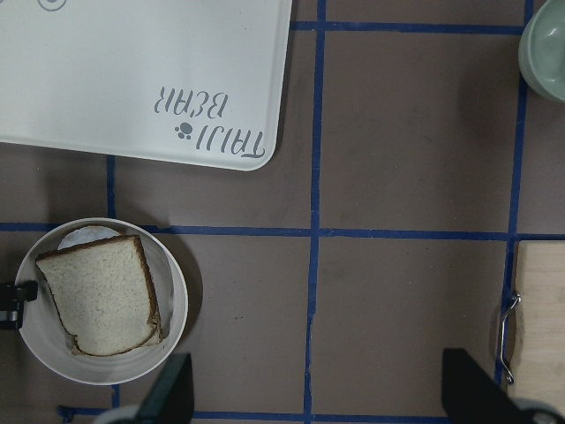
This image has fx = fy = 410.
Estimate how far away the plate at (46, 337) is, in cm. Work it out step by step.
True size ≈ 20.2 cm
Edge pixels: (96, 218), (109, 384)
Apparent size = sqrt((109 - 96)^2 + (384 - 218)^2) = 167 px
Distance from the camera = focal length * true size / apparent size = 410 * 20.2 / 167 = 49.6 cm
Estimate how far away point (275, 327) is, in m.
0.511
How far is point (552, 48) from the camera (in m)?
0.462
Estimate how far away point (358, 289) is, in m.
0.504
